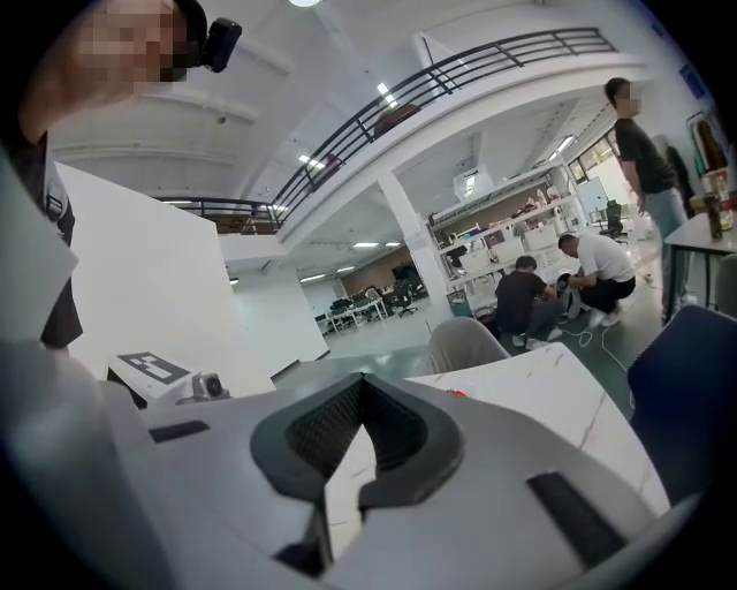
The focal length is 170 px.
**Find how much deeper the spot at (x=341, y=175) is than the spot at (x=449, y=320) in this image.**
Approx. 140 cm

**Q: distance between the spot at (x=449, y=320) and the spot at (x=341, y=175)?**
Approx. 241 cm

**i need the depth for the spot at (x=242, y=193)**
Approx. 410 cm

